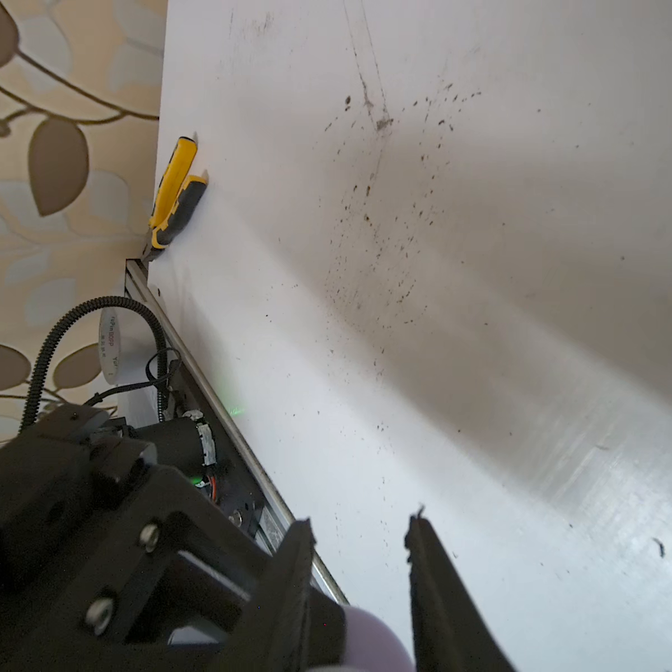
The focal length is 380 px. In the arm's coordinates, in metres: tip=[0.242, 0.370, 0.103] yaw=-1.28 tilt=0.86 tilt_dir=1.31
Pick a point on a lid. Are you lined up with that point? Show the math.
Lid: pixel (372, 640)
Going straight down, the gripper lands at: (510, 439)
Error right in the image ≈ -0.006 m
Error up in the image ≈ -0.036 m
Image right, in the arm's axes = (cos(yaw), sin(yaw)) = (cos(-1.28), sin(-1.28)) = (0.287, -0.958)
Image up, in the arm's axes = (-sin(yaw), cos(yaw)) = (0.958, 0.287)
Move = error right × image right + error up × image up = -0.006 × (0.287, -0.958) + (-0.036) × (0.958, 0.287) = (-0.036, -0.005) m
New position = tip + move = (0.242, 0.370) + (-0.036, -0.005) = (0.206, 0.365) m
Length of the move = √((-0.036)² + (-0.005)²) = 0.036 m
Lined up (within 0.02 m)? 0.036 ≥ 0.02, so no
